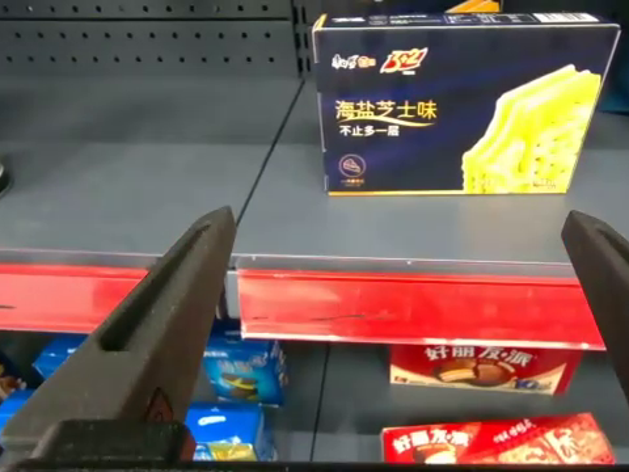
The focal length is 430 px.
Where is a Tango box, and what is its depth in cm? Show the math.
Pixel: (459, 92)
Edges: (319, 105), (596, 102)
Size in the image = sqrt((596 - 319)**2 + (105 - 102)**2) = 277 px
Real size ~ 16.1 cm
Depth = focal length * real size / size in the image = 430 * 16.1 / 277 = 25.0 cm
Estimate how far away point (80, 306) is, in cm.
26.4
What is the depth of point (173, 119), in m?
0.380
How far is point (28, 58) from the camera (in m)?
0.453
